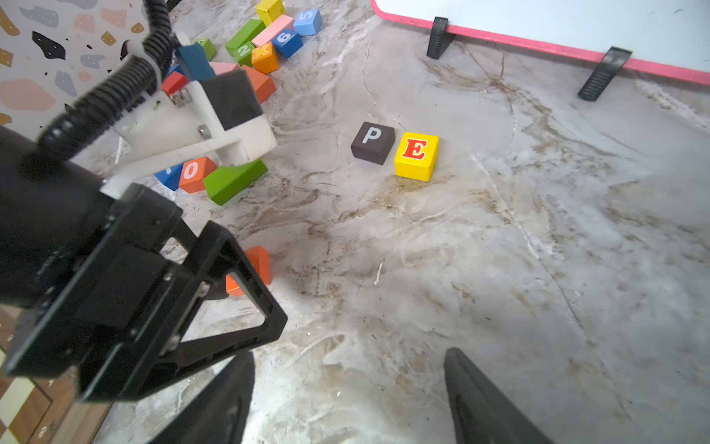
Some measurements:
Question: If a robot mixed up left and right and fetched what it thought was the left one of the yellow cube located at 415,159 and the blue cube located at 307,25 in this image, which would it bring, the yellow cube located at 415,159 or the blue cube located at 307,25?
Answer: The yellow cube

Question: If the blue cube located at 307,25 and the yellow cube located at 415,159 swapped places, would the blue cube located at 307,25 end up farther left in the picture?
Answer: No

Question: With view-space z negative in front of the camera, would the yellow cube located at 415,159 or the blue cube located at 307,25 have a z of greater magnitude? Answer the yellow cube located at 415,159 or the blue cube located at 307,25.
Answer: The blue cube

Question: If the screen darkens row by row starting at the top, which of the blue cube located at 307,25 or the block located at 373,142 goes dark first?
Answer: The blue cube

